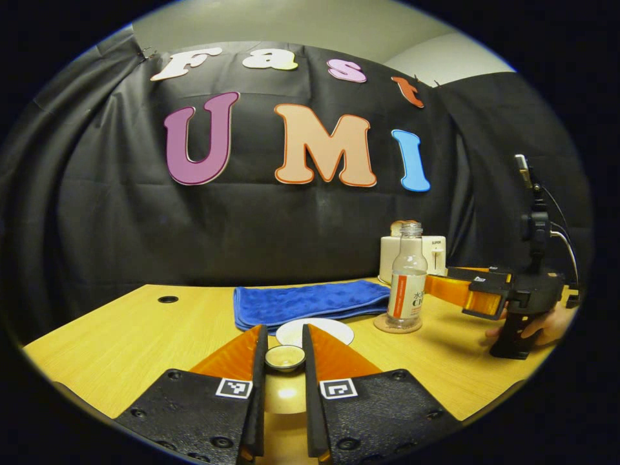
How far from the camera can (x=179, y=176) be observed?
49.2 centimetres

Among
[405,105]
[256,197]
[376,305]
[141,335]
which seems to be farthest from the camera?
[405,105]

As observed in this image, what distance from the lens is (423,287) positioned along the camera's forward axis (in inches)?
10.90

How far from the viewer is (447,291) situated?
21.0cm

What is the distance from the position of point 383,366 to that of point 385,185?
61.9 cm

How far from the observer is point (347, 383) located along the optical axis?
6.4 cm

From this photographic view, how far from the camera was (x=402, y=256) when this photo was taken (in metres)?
0.307

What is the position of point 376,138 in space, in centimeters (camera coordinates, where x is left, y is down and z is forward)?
(-25.2, -38.5, 65.6)

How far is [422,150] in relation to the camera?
27.11 inches

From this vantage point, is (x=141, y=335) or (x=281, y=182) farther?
(x=281, y=182)

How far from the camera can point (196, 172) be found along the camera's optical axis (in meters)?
0.493

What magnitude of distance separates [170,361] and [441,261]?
0.586 meters

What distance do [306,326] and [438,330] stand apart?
0.259 metres

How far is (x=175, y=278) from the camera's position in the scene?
511 mm

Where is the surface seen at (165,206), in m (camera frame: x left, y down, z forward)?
(0.415, -0.088, 0.491)

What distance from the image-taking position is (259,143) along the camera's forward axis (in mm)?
535

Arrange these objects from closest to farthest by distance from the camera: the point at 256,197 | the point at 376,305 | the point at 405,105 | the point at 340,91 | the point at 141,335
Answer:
the point at 141,335
the point at 376,305
the point at 256,197
the point at 340,91
the point at 405,105

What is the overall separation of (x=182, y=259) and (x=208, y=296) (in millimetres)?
160

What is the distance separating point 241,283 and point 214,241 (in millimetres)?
168

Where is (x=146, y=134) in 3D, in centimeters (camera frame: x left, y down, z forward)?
(51.7, -37.4, 44.1)

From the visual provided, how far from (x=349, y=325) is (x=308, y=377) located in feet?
0.895

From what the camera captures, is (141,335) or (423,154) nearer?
(141,335)

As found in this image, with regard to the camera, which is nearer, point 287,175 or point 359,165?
point 287,175
